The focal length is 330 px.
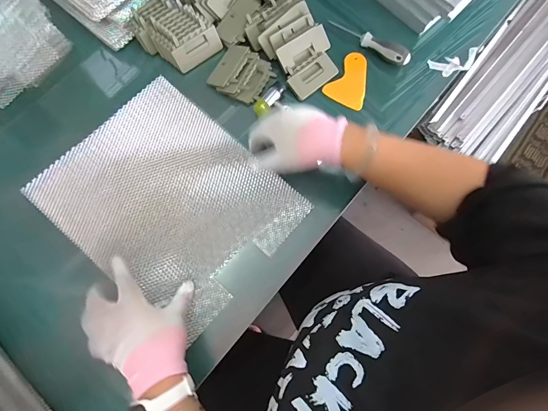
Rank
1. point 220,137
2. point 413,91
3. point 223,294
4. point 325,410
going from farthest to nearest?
point 413,91 → point 220,137 → point 223,294 → point 325,410

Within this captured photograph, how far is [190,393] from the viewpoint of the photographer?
368 mm

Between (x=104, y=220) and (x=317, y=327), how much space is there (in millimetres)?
349

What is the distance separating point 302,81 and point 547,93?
607 millimetres

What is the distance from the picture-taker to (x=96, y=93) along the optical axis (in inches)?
27.48

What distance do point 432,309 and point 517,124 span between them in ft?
2.265

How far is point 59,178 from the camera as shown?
48.7cm

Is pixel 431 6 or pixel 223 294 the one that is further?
pixel 431 6

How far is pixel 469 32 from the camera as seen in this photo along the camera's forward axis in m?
0.726

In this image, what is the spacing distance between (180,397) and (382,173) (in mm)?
347

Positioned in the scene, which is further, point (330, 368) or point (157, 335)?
point (157, 335)

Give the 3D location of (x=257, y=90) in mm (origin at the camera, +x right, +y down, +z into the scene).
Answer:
(-27, -193, 551)

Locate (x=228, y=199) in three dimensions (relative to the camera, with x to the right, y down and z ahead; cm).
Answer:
(-7.0, -0.9, 51.0)

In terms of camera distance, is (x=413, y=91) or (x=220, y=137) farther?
(x=413, y=91)

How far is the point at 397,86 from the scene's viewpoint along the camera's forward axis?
0.710 m

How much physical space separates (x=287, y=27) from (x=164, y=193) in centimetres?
33.8

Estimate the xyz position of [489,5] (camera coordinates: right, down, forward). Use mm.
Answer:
(431, -399, 659)

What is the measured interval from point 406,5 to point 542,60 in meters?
0.407

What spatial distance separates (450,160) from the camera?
389mm

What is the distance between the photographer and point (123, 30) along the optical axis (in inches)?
21.66

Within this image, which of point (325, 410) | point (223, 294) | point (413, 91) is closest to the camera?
point (325, 410)

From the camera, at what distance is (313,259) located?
69.9 cm

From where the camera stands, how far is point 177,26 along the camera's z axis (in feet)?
1.751
